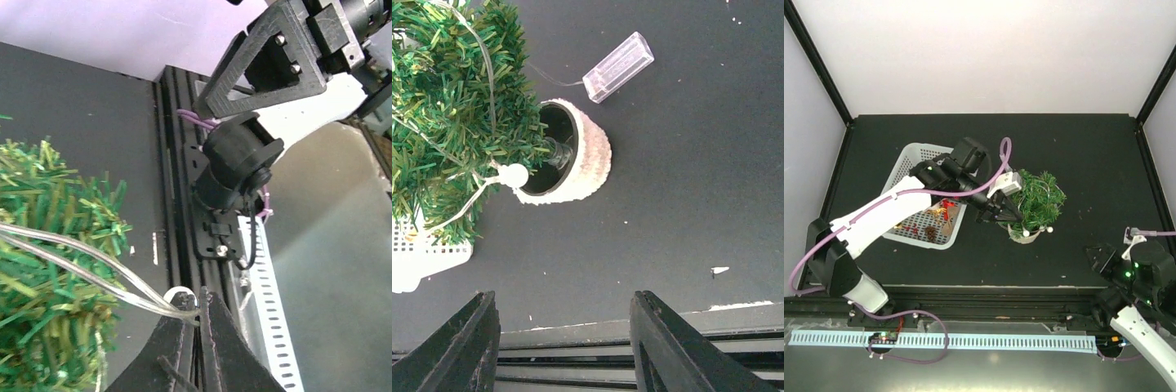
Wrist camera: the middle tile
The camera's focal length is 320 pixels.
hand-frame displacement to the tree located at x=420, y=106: 3.0 inches to the left, then 1.6 inches up, then 4.0 inches forward
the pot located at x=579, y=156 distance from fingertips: 8.1 inches
